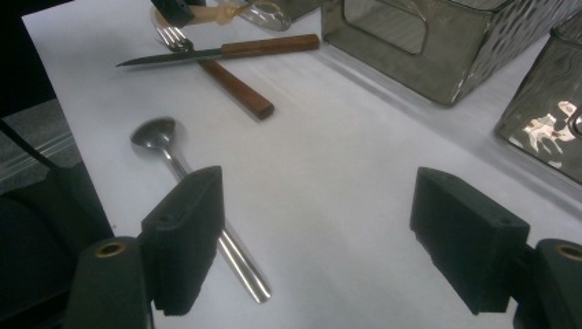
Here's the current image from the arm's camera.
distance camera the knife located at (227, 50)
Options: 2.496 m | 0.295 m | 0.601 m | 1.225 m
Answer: 0.295 m
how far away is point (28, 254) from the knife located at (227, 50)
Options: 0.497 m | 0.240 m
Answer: 0.240 m
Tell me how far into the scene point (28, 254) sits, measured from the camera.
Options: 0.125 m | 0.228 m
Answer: 0.228 m
